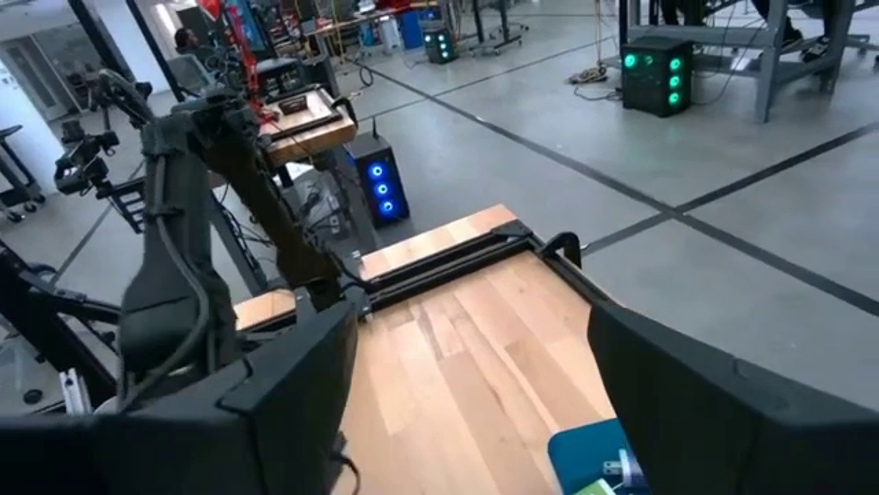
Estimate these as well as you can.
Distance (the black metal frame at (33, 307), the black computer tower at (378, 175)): 83.2 inches
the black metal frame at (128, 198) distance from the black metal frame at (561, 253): 73.4 inches
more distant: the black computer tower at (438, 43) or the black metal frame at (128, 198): The black computer tower
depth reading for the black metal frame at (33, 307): 23.0 inches
